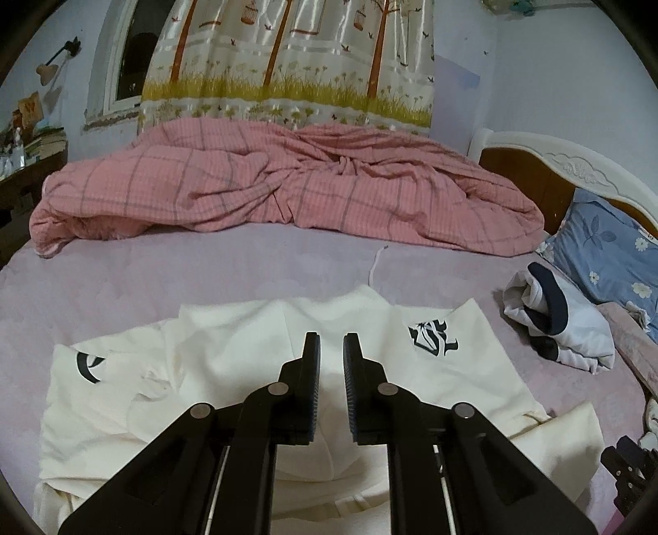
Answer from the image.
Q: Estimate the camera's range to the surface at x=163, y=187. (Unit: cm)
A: About 41 centimeters
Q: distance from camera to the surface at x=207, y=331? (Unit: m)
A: About 0.23 meters
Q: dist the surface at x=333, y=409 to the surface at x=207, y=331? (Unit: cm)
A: About 15 centimeters
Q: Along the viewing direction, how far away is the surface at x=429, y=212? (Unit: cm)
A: About 58 centimeters
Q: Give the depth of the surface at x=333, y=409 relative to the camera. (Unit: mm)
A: About 197 millimeters
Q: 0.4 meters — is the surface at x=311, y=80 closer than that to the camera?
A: Nope
